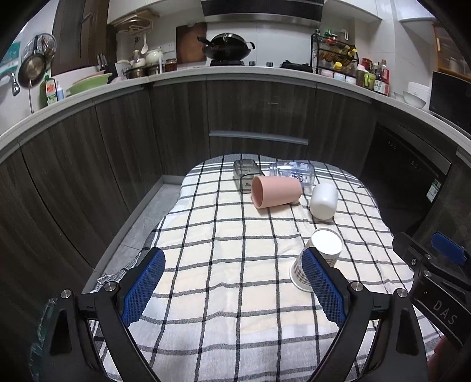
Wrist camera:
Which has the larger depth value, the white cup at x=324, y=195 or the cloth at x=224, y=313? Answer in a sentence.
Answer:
Ranking the white cup at x=324, y=195 and the cloth at x=224, y=313 by depth, the farther comes out as the white cup.
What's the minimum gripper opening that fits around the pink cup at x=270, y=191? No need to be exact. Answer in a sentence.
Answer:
The width across the pink cup at x=270, y=191 works out to 6 cm.
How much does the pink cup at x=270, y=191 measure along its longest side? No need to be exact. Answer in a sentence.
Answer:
Lengthwise, the pink cup at x=270, y=191 comes in at around 12 cm.
